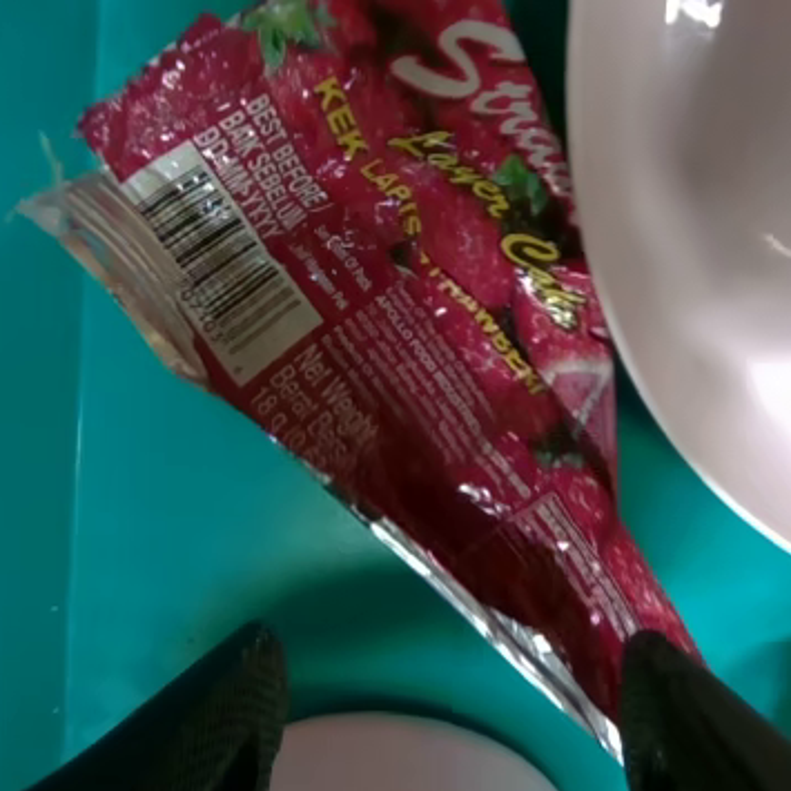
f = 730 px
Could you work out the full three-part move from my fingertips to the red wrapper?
left 19 millimeters, up 49 millimeters, forward 36 millimeters
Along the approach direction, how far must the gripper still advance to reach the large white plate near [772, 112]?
approx. 44 millimeters
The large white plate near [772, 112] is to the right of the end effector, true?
yep
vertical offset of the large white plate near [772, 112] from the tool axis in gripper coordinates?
up 64 millimeters
